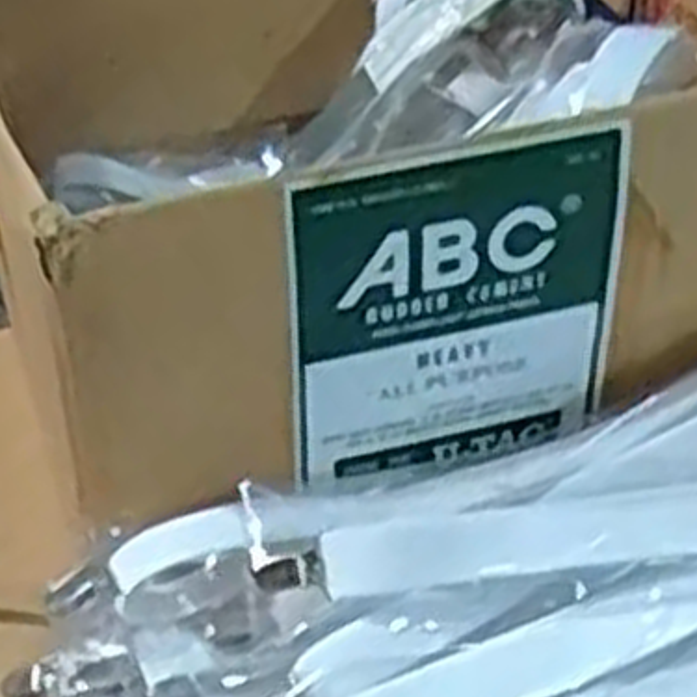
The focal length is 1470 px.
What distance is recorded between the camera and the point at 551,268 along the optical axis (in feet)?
1.971

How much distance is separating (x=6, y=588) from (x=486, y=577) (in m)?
0.248

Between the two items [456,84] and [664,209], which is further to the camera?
[456,84]

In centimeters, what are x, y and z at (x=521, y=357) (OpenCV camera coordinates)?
(7.2, 0.4, 62.3)

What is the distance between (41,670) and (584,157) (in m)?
0.318

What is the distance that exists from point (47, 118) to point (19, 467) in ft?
0.804

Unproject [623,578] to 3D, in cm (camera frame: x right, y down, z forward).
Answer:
(10.2, 8.6, 55.7)

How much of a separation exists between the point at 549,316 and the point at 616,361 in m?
0.048

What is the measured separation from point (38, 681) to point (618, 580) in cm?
25.8

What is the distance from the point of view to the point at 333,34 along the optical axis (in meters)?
0.896

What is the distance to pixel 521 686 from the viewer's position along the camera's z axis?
1.757 feet

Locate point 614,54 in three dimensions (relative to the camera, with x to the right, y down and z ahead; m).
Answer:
(0.121, -0.134, 0.683)

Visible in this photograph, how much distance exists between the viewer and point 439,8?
0.788 metres

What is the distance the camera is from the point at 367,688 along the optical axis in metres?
0.527

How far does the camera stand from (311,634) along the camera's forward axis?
54.3cm

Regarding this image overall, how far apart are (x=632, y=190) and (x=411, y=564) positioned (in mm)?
173

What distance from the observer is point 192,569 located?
1.863 feet

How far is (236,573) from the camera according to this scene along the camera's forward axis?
0.568 meters

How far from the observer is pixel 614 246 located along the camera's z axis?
60.5 cm
